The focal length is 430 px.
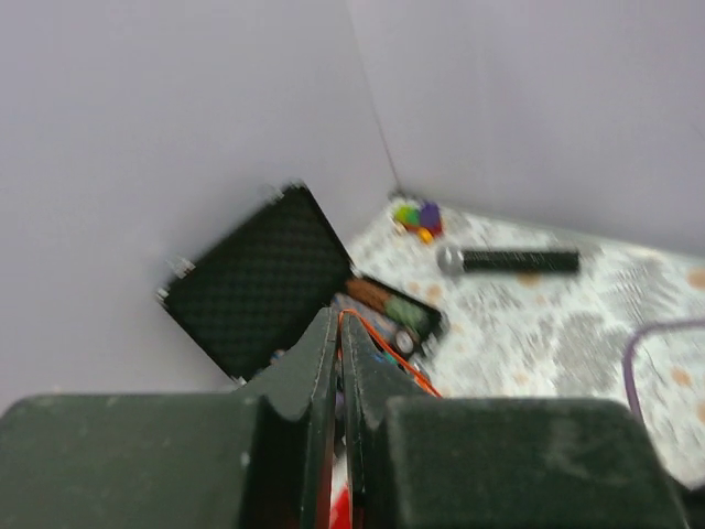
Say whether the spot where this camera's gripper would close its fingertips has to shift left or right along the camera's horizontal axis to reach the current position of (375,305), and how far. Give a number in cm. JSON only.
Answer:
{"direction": "right", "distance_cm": 5.5}

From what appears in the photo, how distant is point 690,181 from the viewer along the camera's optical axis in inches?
24.13

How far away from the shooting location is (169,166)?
61.5 cm

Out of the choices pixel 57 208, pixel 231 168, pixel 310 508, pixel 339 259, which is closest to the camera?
pixel 310 508

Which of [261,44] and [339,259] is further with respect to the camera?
[339,259]

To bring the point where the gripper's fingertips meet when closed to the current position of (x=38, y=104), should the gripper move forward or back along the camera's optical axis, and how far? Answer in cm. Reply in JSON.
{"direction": "forward", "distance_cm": 33.6}

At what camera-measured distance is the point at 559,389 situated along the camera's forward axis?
58.4 cm

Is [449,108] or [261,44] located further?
[449,108]

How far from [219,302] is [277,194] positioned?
198 millimetres

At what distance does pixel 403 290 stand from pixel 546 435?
0.773 m

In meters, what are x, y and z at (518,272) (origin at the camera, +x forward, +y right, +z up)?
(0.736, 0.298, -0.007)

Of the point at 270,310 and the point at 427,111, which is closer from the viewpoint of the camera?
the point at 270,310

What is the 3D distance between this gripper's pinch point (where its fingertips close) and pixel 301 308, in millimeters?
635

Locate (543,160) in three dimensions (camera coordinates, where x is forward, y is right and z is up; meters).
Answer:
(0.735, 0.342, 0.185)

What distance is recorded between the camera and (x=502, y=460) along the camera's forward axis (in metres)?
0.031

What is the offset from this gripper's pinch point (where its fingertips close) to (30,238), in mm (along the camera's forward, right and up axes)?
(365, -376, 54)

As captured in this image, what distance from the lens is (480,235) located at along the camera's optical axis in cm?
83.3

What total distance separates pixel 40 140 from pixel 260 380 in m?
0.557

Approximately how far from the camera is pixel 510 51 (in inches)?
25.30

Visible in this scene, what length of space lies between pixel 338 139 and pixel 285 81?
0.544ft

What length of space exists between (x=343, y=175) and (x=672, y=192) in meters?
0.555

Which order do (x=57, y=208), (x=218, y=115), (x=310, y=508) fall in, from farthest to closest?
1. (x=218, y=115)
2. (x=57, y=208)
3. (x=310, y=508)

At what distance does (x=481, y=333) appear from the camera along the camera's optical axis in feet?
2.241

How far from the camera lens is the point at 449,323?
2.337ft

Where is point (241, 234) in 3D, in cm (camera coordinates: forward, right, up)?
(68.3, -16.1, 5.4)

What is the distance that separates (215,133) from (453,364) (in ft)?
1.657

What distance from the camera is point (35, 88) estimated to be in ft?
1.574
